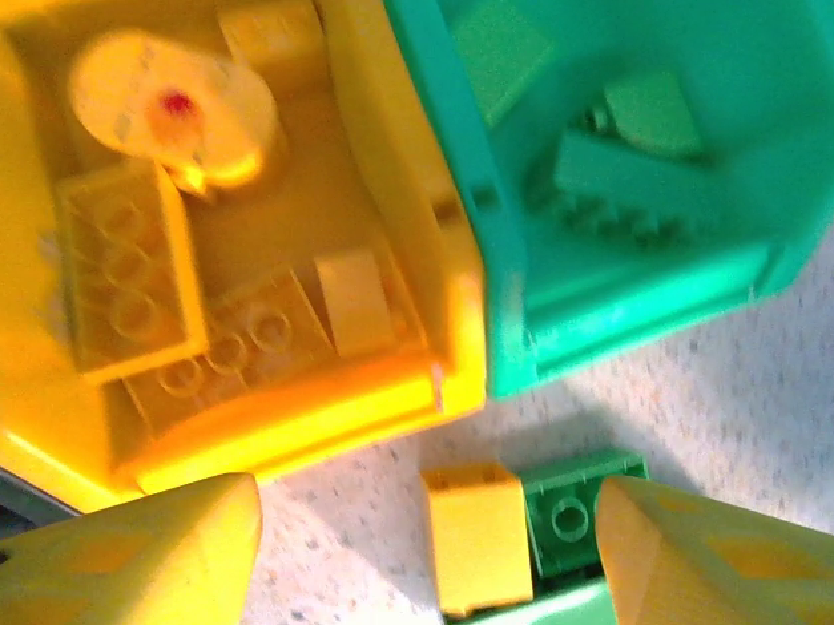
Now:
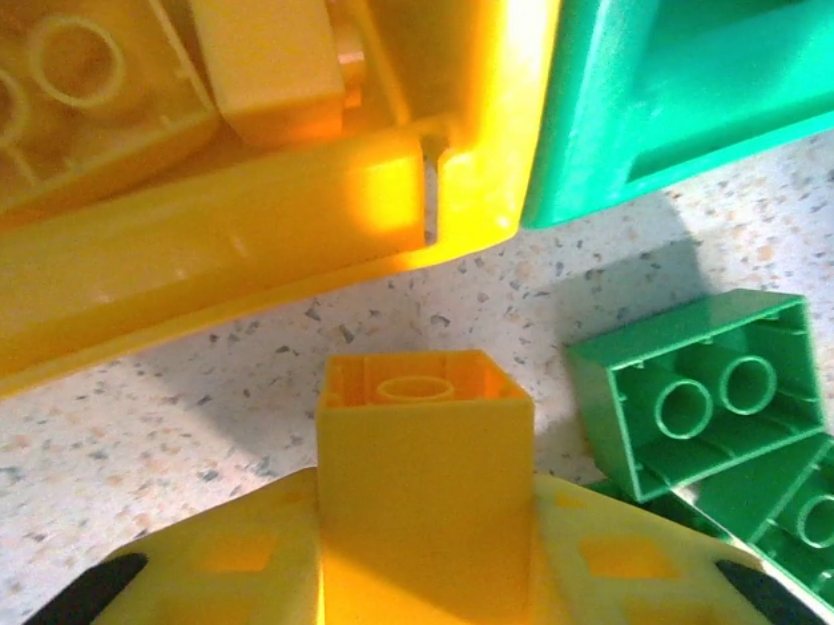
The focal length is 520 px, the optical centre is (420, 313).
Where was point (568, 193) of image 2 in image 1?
[506, 384]
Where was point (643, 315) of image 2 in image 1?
[578, 441]
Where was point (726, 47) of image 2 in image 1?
[572, 317]
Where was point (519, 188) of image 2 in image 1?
[480, 384]
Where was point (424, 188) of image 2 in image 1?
[434, 386]
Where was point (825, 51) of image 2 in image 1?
[628, 310]
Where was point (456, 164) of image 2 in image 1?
[448, 379]
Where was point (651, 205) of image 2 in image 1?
[576, 372]
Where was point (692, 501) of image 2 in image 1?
hidden
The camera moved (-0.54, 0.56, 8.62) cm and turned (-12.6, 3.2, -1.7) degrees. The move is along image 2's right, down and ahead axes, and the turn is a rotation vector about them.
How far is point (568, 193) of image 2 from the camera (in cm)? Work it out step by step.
Same point in image 1: (506, 384)
Lens distortion: small
Corrected for the turn = (506, 384) rotated by (12.6, -3.2, 1.7) degrees = (475, 271)
Shift in x = 475 − 568 = -93 px
Pixels from centre = 475 − 420 = 55 px
Depth = (focal length × move right − pixels from centre × move ahead) / shift = (520 × (-0.54) − 55 × 8.62) / (-93) = (-280.8 − 474.1) / (-93) = -754.9 / (-93) = 8.1 cm
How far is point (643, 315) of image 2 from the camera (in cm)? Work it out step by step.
Same point in image 1: (578, 441)
Lens distortion: small
Corrected for the turn = (578, 441) rotated by (12.6, -3.2, 1.7) degrees = (541, 327)
Shift in x = 541 − 643 = -102 px
Pixels from centre = 541 − 420 = 121 px
Depth = (focal length × move right − pixels from centre × move ahead) / shift = (520 × (-0.54) − 121 × 8.62) / (-102) = (-280.8 − 1043.02) / (-102) = -1323.82 / (-102) = 13.0 cm
